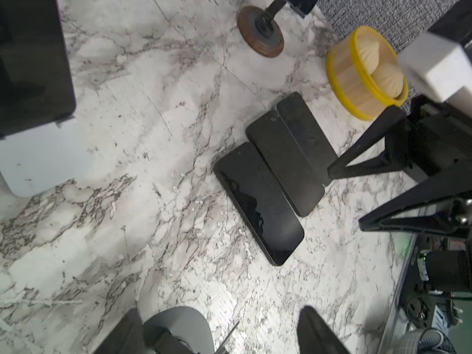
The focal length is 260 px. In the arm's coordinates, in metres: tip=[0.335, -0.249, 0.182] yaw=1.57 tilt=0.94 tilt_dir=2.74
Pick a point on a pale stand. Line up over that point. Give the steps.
Pale stand: at (30, 160)
Spot straight below the gripper: (127, 300)
Gap right in the image ≈ -0.097 m
Gap up in the image ≈ 0.108 m
Image right, in the arm's axes = (cos(yaw), sin(yaw)) = (cos(1.57), sin(1.57)) = (0.001, 1.000)
Image up, in the arm's axes = (-sin(yaw), cos(yaw)) = (-1.000, 0.001)
Move = gap right · image right + gap up · image up = -0.097 · (0.001, 1.000) + 0.108 · (-1.000, 0.001) = (-0.108, -0.097) m
New position = tip + move = (0.335, -0.249) + (-0.108, -0.097) = (0.227, -0.346) m
Distance to move = √((-0.108)² + (-0.097)²) = 0.145 m
Lined up already (within 0.02 m)? 0.145 ≥ 0.02, so no
